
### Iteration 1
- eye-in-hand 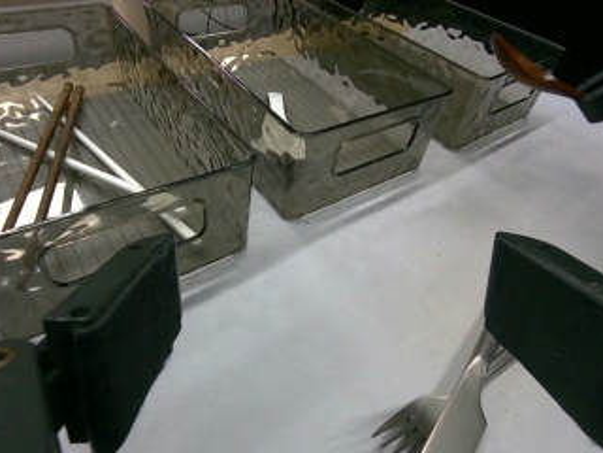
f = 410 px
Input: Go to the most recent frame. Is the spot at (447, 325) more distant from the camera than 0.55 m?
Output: No.

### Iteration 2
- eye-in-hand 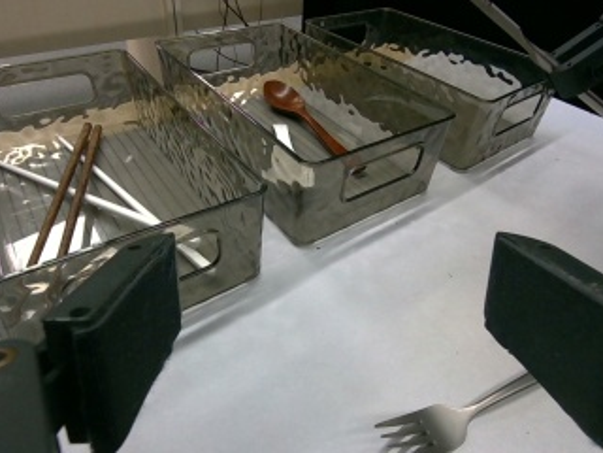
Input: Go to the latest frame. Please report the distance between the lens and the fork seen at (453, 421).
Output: 0.22 m.
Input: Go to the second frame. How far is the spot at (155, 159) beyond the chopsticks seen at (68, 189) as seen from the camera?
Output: 0.05 m.
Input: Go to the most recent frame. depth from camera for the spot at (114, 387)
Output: 0.07 m.
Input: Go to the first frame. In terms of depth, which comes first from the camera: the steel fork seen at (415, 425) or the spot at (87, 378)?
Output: The spot at (87, 378).
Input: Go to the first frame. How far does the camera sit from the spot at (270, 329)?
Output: 0.24 m.
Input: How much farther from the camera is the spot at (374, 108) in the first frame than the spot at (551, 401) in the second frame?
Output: 0.16 m.
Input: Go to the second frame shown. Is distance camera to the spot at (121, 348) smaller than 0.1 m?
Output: Yes.
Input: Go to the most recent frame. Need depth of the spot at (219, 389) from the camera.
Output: 0.22 m.
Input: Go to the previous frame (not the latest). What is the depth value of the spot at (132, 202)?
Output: 0.19 m.
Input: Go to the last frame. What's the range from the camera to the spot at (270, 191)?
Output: 0.31 m.
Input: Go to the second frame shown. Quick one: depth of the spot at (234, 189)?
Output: 0.28 m.
